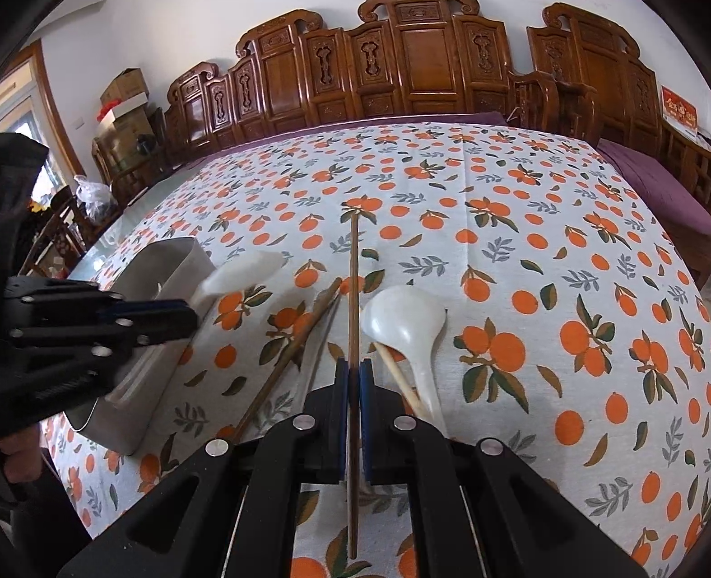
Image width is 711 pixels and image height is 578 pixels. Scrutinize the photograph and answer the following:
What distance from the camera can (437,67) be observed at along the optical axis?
0.843 metres

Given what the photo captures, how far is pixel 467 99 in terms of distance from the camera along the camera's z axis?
87.9 centimetres

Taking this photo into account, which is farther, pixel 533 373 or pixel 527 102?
pixel 527 102

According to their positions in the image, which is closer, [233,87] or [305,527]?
[305,527]

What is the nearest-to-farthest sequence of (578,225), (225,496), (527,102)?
(225,496) → (578,225) → (527,102)

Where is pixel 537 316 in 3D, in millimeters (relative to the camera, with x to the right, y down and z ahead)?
(126, 18, 162)

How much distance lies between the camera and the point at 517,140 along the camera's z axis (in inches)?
15.18

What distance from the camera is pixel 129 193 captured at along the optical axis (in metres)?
1.290

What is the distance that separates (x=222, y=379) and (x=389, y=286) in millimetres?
143

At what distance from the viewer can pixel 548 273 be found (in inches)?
7.25

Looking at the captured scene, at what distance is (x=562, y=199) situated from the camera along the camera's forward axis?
0.812 ft

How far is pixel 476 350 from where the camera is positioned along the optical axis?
0.516ft

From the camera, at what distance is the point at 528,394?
0.425ft

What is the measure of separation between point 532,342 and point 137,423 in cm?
29.3

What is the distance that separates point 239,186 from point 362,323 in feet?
1.322

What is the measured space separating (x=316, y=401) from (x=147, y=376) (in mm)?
167

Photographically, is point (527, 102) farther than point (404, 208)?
Yes

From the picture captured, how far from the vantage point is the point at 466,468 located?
0.209ft

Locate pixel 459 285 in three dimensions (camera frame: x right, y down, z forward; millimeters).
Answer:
(77, -3, 196)

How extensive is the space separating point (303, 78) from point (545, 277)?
4.545ft

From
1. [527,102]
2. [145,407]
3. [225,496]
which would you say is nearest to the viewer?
[225,496]

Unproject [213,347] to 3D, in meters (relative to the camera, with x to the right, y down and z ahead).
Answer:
(-0.116, 0.047, 0.203)

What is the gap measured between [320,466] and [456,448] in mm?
41
